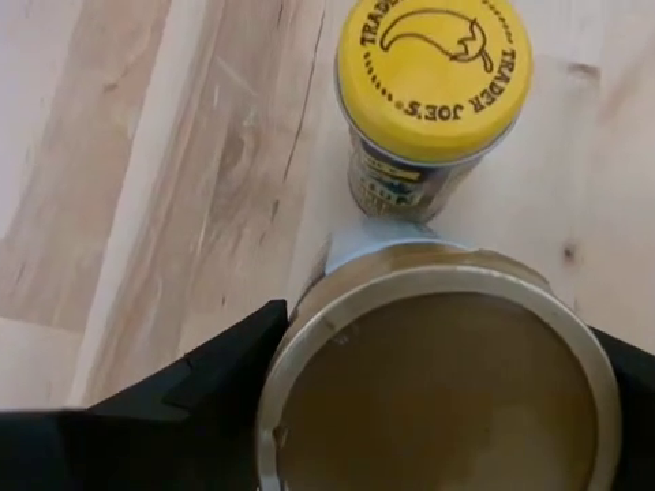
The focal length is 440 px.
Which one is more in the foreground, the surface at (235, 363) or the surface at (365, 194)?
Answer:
surface at (235, 363)
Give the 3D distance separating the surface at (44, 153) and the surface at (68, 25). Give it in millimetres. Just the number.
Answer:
68
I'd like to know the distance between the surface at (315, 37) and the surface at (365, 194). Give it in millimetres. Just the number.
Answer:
100
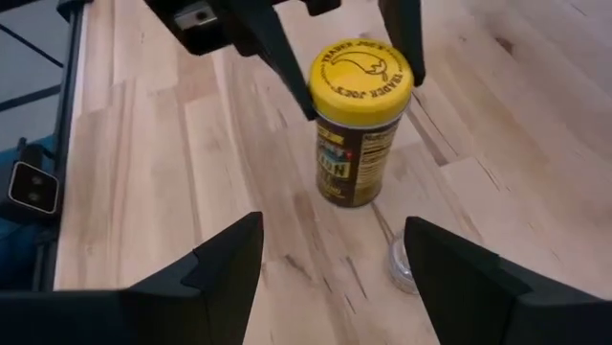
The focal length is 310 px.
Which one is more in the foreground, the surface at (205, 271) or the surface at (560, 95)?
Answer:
surface at (205, 271)
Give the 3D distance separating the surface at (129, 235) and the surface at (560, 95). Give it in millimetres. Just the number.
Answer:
432
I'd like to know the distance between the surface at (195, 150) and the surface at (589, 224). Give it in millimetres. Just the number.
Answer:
353
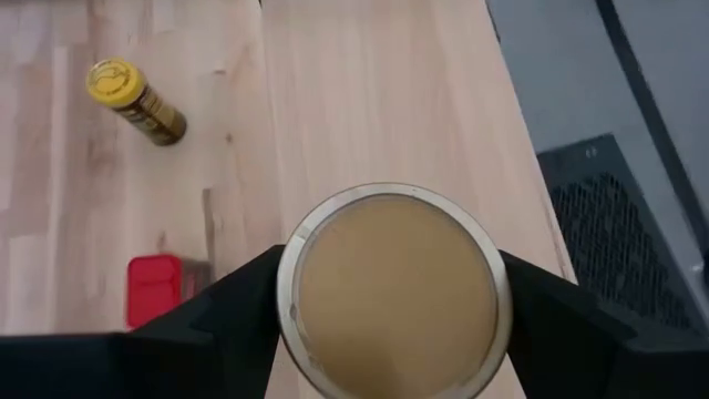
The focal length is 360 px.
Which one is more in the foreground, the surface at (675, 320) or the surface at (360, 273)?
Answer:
surface at (360, 273)
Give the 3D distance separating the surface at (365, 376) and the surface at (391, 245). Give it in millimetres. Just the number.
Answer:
31
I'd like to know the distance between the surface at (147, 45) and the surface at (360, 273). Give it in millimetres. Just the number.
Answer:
525
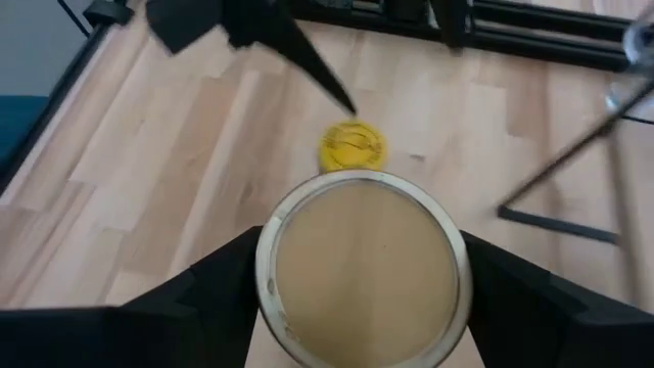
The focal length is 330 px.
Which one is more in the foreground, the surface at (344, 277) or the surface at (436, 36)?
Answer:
surface at (344, 277)
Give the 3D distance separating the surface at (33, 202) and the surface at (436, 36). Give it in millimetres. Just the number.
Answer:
483
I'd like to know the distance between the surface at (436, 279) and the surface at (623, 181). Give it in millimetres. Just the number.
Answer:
389
